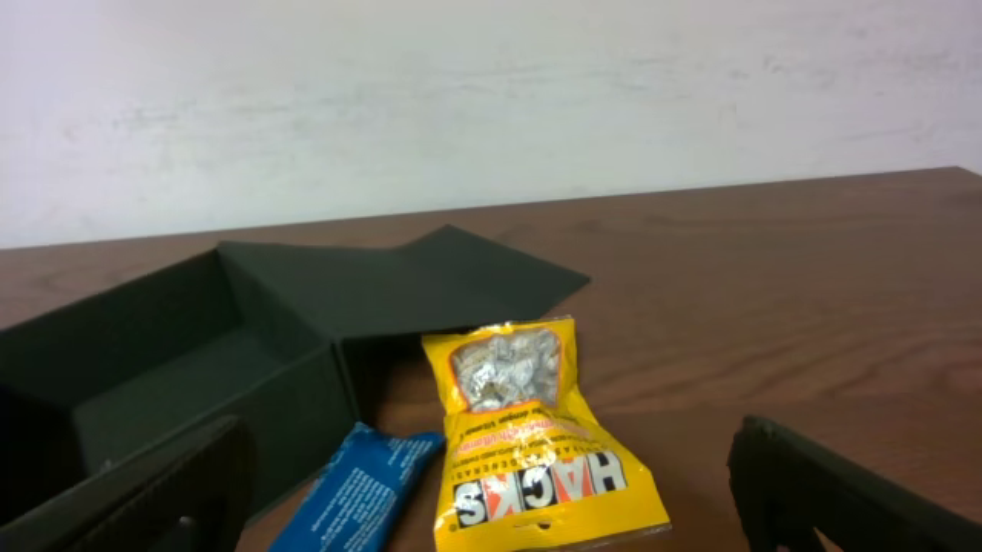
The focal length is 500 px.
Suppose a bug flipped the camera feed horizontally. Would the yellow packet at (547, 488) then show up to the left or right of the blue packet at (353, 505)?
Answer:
left
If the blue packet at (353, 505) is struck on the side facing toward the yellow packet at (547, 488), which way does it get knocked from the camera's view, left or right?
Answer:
left
